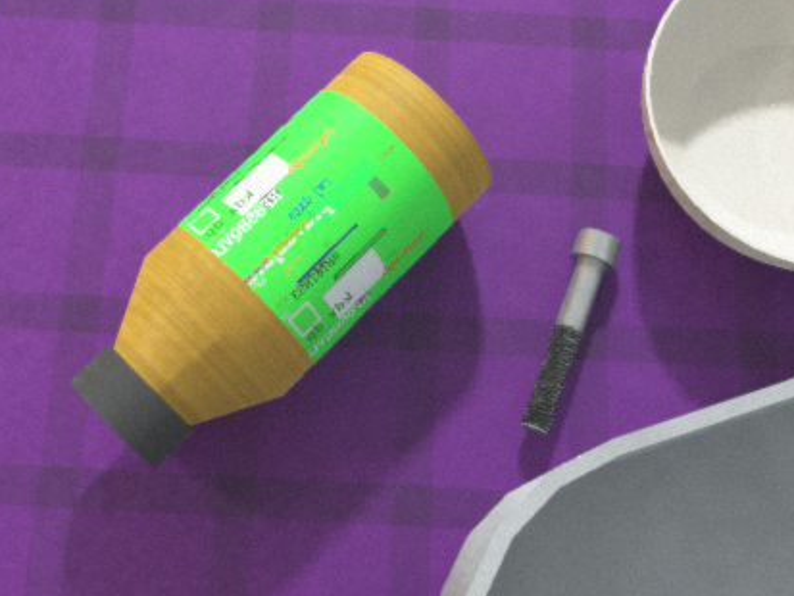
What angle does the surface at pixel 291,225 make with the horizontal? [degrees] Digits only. 3
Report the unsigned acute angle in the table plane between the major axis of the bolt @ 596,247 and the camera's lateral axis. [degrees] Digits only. 69
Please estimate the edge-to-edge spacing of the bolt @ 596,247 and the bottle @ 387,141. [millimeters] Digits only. 30
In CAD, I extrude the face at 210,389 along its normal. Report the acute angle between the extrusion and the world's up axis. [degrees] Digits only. 53
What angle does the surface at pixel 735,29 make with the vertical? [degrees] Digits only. 49
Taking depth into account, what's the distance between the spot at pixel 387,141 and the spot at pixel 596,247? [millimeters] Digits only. 70
